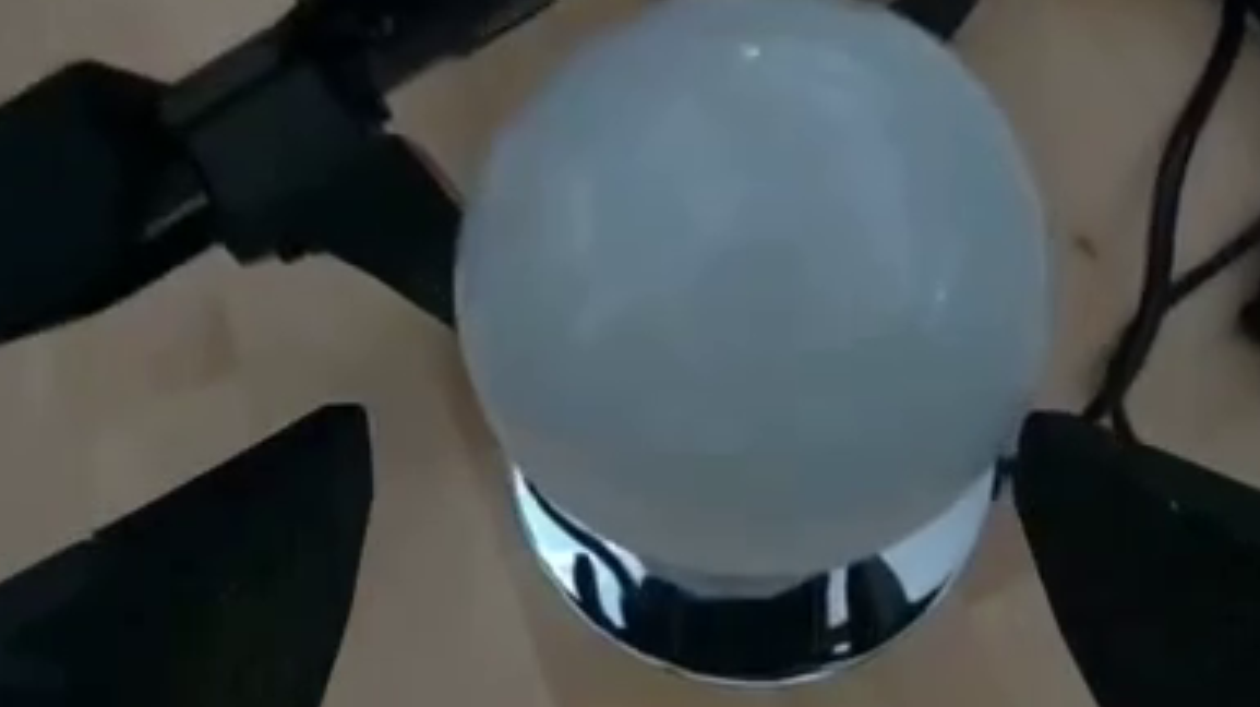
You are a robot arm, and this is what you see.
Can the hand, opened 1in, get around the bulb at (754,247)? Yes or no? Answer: no
